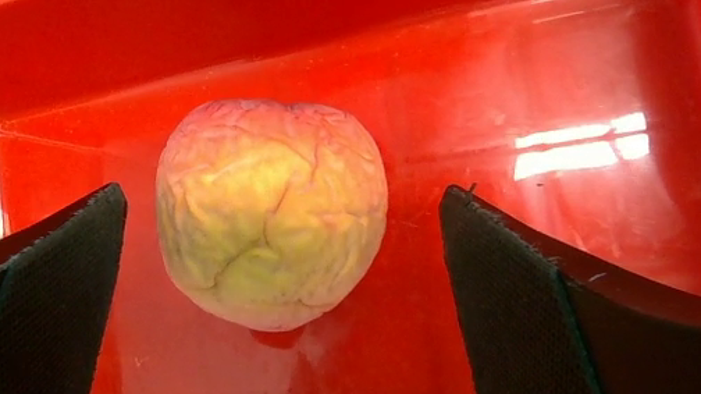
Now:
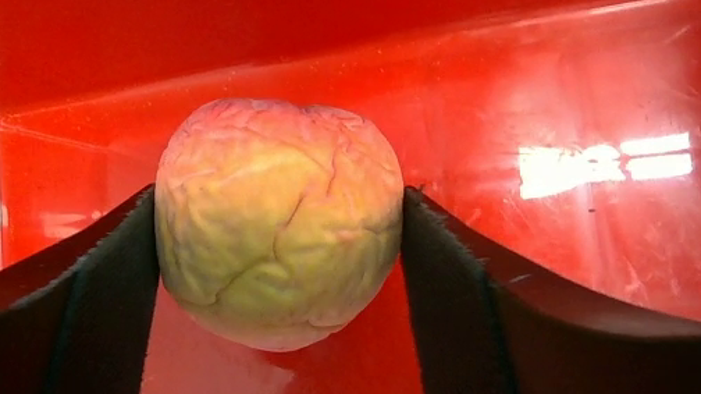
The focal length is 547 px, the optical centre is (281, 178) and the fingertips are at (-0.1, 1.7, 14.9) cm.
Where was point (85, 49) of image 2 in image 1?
[76, 56]
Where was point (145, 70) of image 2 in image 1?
[135, 72]
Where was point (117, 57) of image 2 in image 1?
[108, 62]
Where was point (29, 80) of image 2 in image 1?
[26, 87]
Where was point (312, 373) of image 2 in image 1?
[310, 351]
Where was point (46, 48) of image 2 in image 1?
[39, 57]
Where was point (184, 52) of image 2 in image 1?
[172, 53]
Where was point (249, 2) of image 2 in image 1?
[235, 4]
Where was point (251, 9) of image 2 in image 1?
[236, 10]
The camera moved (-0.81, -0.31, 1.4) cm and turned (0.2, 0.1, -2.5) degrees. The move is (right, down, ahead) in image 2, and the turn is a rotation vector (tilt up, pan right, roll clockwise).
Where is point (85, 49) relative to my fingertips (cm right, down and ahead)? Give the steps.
Match in image 1: (76, 56)
Lens distortion: small
With the camera's turn undone = (76, 56) rotated by (-0.2, -0.1, 2.5) degrees = (81, 49)
Disparity in x = 81 - 85 = -4 px, too small to triangulate
Depth by eye: about 16.1 cm
Right of the camera = (x - centre x) * depth / focal length = (85 - 281) * 16.1 / 547 = -5.8 cm
Down from the camera = (y - centre y) * depth / focal length = (49 - 178) * 16.1 / 547 = -3.8 cm
From the fingertips = (right, down, depth) - fingertips = (-5.8, -3.8, 16.1) - (-0.1, 1.7, 14.9) = (-5.7, -5.5, 1.2) cm
Between the fingers? no
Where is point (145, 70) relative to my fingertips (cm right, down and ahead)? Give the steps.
Match in image 1: (135, 72)
Lens distortion: too large to triangulate
Depth by eye: about 18.0 cm
Right of the camera = (x - centre x) * depth / focal length = (145 - 281) * 18.0 / 547 = -4.5 cm
Down from the camera = (y - centre y) * depth / focal length = (70 - 178) * 18.0 / 547 = -3.6 cm
From the fingertips = (right, down, depth) - fingertips = (-4.5, -3.6, 18.0) - (-0.1, 1.7, 14.9) = (-4.4, -5.3, 3.1) cm
Between the fingers? no
